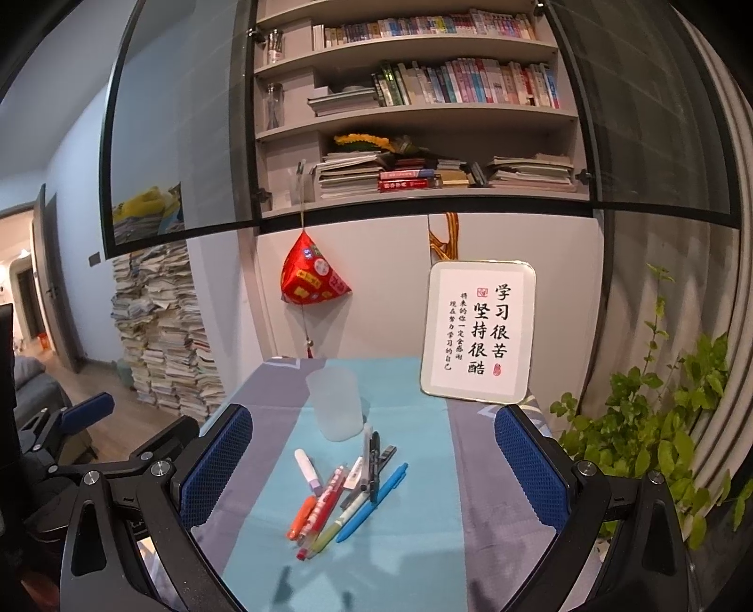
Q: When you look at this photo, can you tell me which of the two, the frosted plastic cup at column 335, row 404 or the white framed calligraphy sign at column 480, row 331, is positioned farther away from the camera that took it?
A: white framed calligraphy sign
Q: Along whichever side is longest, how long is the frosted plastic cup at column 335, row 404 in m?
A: 0.116
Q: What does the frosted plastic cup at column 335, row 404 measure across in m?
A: 0.072
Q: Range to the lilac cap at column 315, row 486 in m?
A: 0.307
